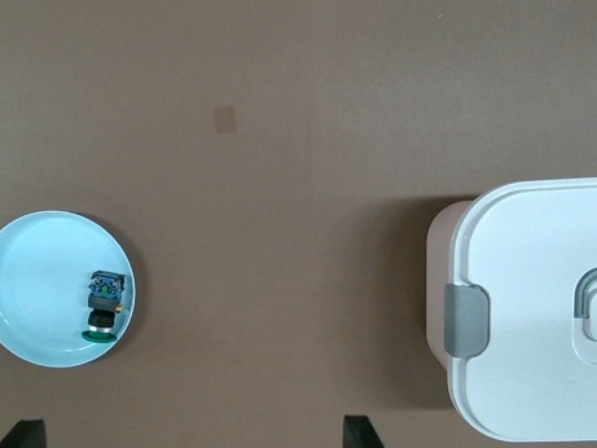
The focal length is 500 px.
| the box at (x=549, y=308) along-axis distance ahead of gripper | 268 mm |
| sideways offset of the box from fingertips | right by 288 mm |
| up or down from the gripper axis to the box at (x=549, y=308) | down |
